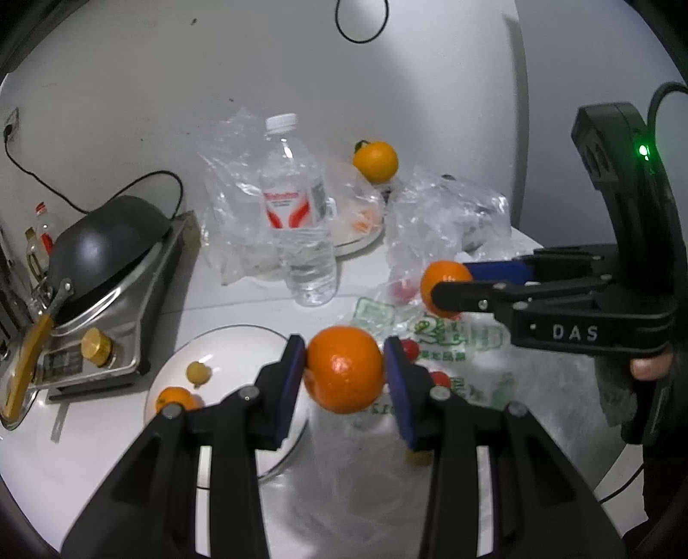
<question>Which is further off, the point at x=518, y=134 or the point at x=403, y=298?</question>
<answer>the point at x=518, y=134</answer>
<question>So how far away from us is the point at x=294, y=461 in this picture? A rough figure will do.</question>
<answer>7 inches</answer>
<question>Which one is more distant from the lens: the point at x=156, y=93 or the point at x=237, y=364?</question>
<answer>the point at x=156, y=93</answer>
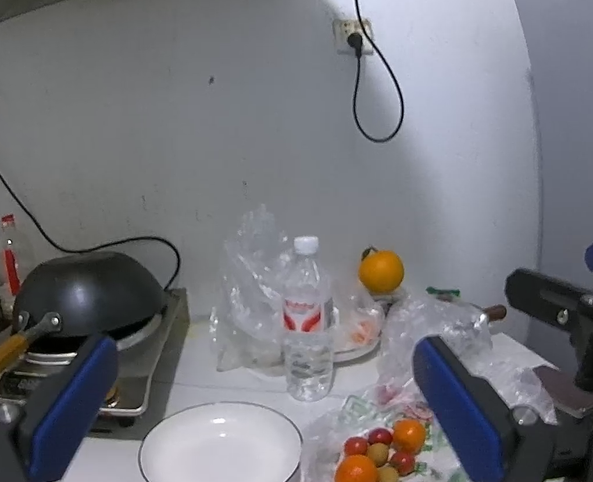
<question>Which is further off, the point at x=521, y=110 or the point at x=222, y=353?</question>
<answer>the point at x=521, y=110</answer>
<question>So how far away from us is the point at x=206, y=367 in this picture? A rough figure will do.</question>
<answer>22 inches</answer>
<question>Which one is more distant from the lens: the point at x=215, y=404 or the point at x=74, y=251?</question>
<answer>the point at x=74, y=251</answer>
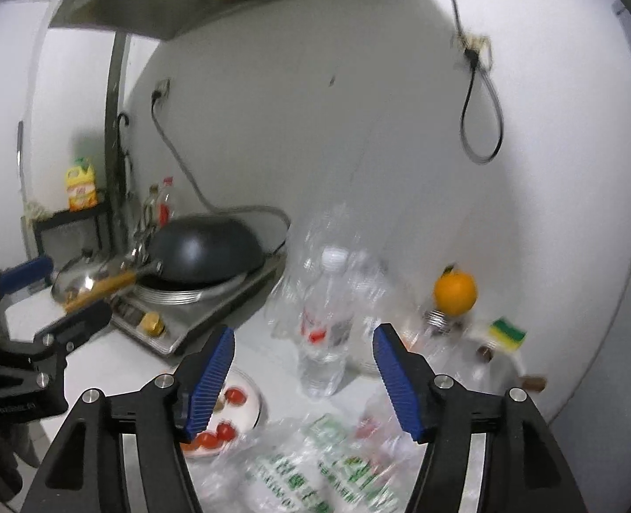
<question>Which is further off, the point at x=165, y=63 or the point at x=213, y=258?</question>
<answer>the point at x=165, y=63</answer>
<question>So how far away from us is the point at x=102, y=349 in this picture? A rough figure will do.</question>
<answer>16 inches</answer>
<question>Which one is more distant from the lens: the point at x=368, y=422 or the point at x=145, y=109?</question>
<answer>the point at x=145, y=109</answer>
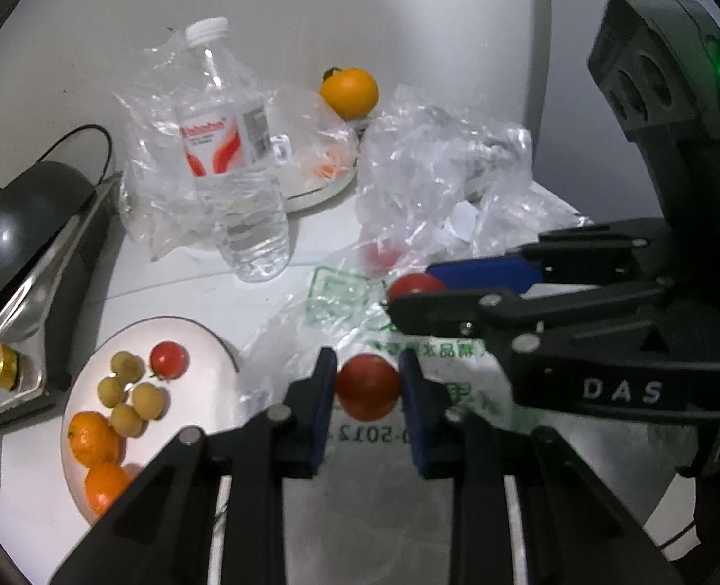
<question>Which is further off, the point at x=285, y=428 or the point at x=274, y=147?</question>
<answer>the point at x=274, y=147</answer>
<question>So how far away from us is the point at x=282, y=423 in this picture? A rough figure will do.</question>
<answer>3 inches</answer>
<question>Which one is more distant from the lens: the point at x=263, y=160 or the point at x=112, y=309?</question>
<answer>the point at x=112, y=309</answer>
